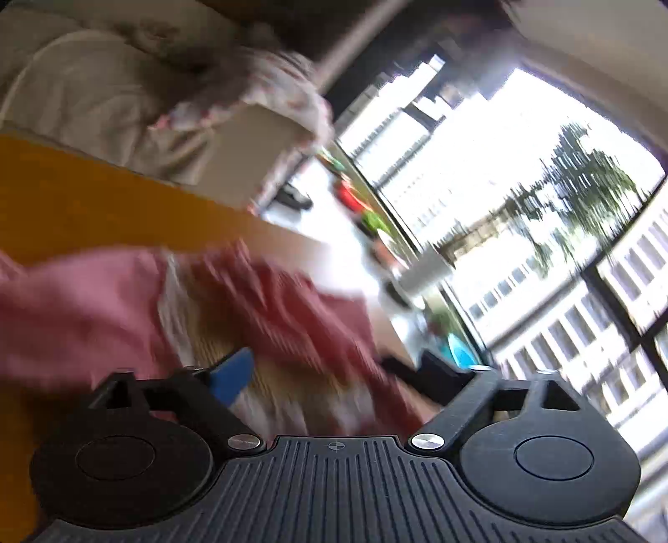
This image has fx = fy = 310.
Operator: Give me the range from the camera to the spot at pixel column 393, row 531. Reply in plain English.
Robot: It's roughly 3.6 cm from the lens.
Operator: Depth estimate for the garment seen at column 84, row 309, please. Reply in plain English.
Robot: Its depth is about 12.8 cm.
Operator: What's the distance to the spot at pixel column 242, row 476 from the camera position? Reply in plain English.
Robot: The spot at pixel column 242, row 476 sits about 4.7 cm away.
